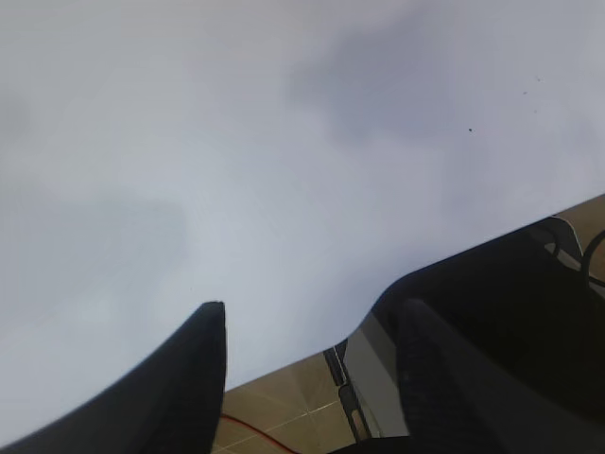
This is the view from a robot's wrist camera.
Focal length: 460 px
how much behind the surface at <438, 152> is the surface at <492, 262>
36.0 centimetres

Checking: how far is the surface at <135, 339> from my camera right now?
29.1 centimetres

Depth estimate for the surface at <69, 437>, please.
6.4 centimetres

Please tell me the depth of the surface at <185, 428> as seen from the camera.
8.5 centimetres

